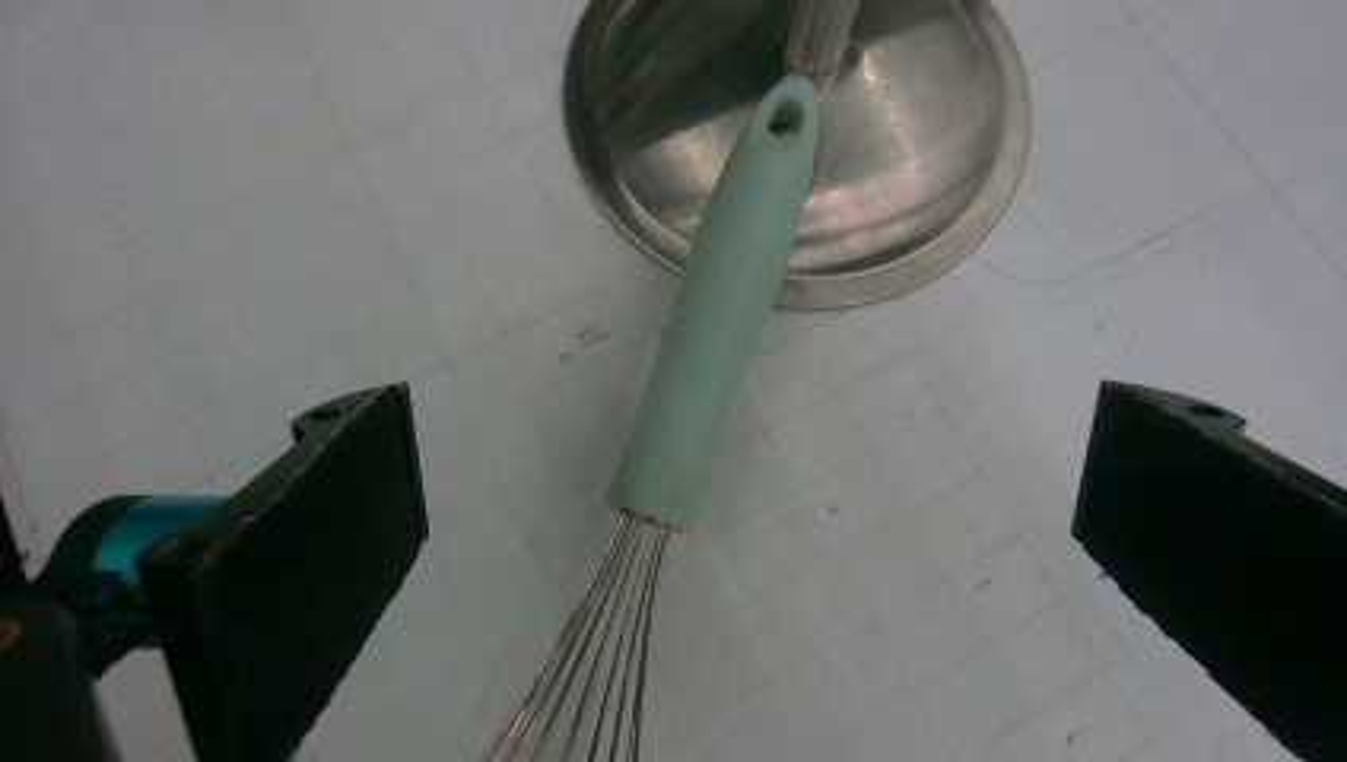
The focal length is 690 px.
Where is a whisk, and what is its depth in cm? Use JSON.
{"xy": [573, 722], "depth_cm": 17.0}
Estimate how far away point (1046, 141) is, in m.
0.217
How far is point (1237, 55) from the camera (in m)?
0.224
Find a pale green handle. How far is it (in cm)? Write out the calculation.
Pixel: (754, 207)
Endpoints: (683, 282), (767, 312)
Apparent size = sqrt((767 - 683)^2 + (312 - 282)^2) = 89 px
Real size ≈ 2.1 cm
Depth = focal length * real size / apparent size = 690 * 2.1 / 89 = 16.3 cm
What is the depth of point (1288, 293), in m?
0.205
